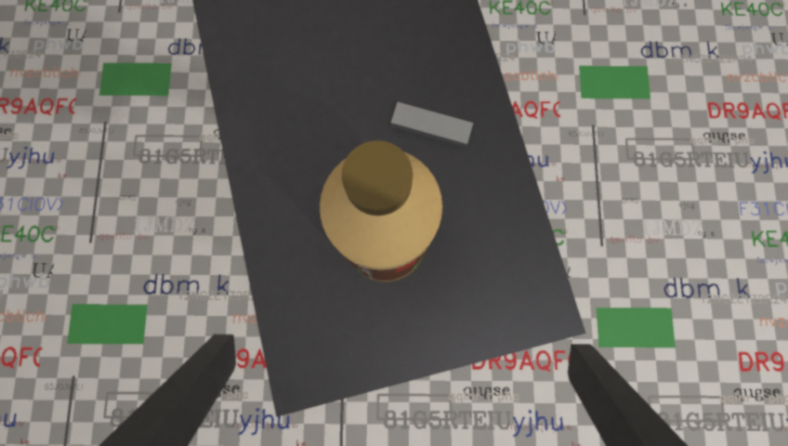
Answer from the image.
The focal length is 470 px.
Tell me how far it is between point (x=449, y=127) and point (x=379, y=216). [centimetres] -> ~20.7 centimetres
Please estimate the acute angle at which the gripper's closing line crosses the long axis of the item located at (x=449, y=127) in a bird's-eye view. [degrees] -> ~15°
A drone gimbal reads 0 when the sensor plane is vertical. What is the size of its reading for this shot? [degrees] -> ~80°
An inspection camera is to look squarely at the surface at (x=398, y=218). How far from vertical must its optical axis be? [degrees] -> ~63°
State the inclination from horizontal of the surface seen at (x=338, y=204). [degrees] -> ~63°
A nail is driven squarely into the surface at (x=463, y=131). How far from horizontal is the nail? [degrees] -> ~90°
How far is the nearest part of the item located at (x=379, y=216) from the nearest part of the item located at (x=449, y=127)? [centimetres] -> ~6.5 centimetres
